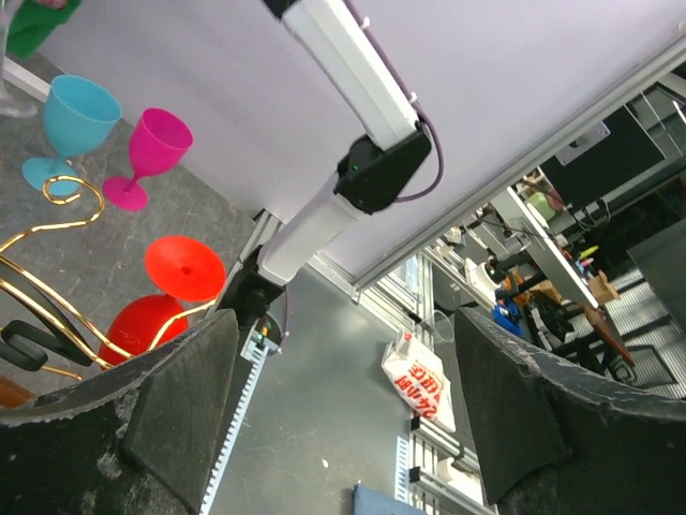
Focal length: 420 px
- the surface at column 393, row 464 distance to camera: 0.808 meters
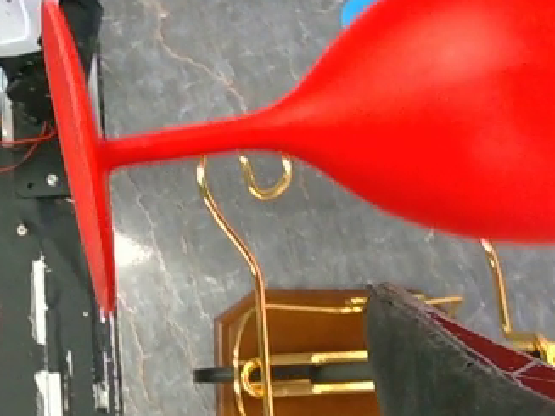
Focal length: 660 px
- the surface at column 275, row 274 distance to camera: 0.600 meters
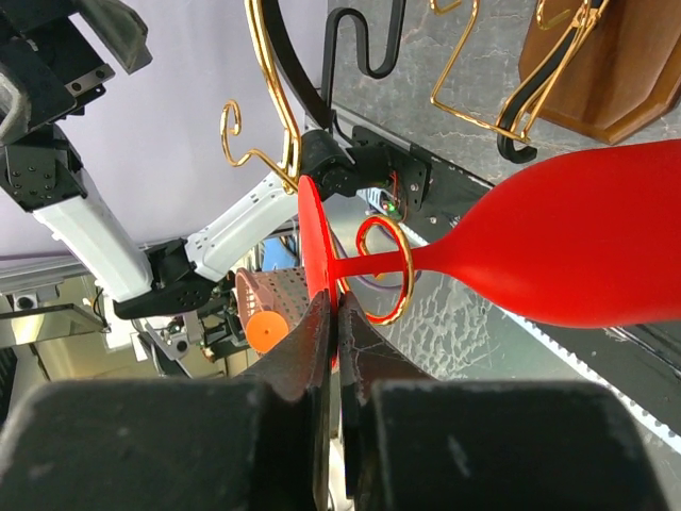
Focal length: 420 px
- the surface at column 612, row 299 distance to camera: 0.151 meters
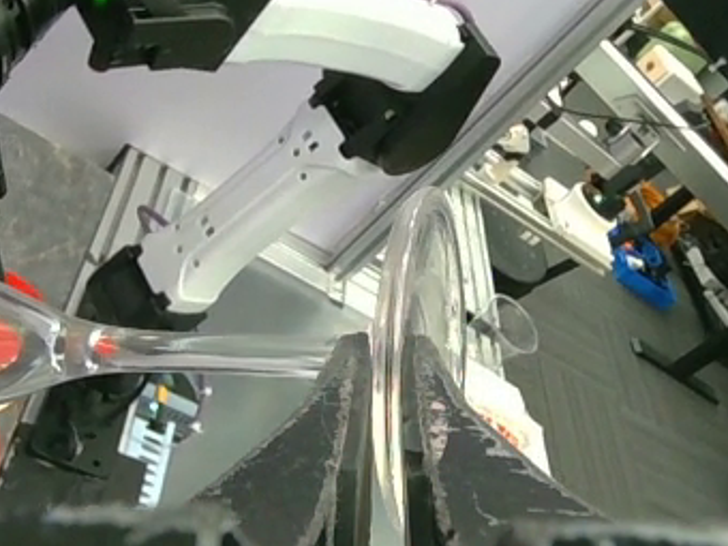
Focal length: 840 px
- the surface at column 161, row 410 distance to camera: 0.779 meters
